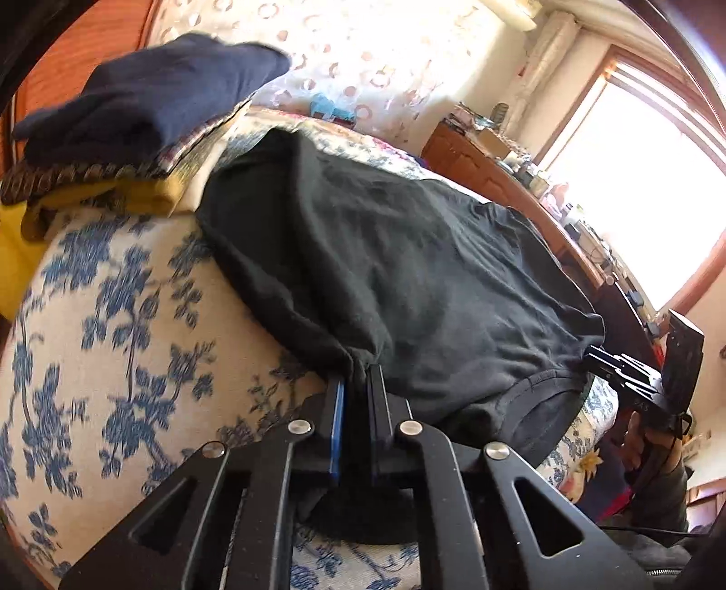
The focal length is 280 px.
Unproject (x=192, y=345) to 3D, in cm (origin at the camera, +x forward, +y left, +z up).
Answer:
(10.6, 7.1, -1.7)

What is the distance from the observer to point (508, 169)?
1.400m

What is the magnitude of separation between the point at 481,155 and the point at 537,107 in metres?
0.733

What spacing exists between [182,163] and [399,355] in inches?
6.34

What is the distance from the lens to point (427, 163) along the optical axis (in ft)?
6.286

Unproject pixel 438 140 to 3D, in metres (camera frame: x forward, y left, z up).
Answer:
(1.797, -0.614, 1.252)

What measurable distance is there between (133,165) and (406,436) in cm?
16.4

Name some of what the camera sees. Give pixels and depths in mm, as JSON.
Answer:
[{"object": "black shirt", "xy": [409, 272], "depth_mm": 175}]

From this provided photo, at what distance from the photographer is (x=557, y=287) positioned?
319 mm

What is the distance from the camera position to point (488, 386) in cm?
14.8

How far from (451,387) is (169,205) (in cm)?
18.6

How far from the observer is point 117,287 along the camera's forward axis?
0.100 m

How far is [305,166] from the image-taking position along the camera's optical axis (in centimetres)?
19.5

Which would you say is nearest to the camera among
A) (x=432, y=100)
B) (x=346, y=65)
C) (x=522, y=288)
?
(x=522, y=288)

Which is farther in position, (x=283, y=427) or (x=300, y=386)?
(x=300, y=386)

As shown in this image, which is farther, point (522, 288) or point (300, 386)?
point (522, 288)

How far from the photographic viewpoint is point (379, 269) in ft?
0.539

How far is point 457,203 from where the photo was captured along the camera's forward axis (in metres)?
0.318
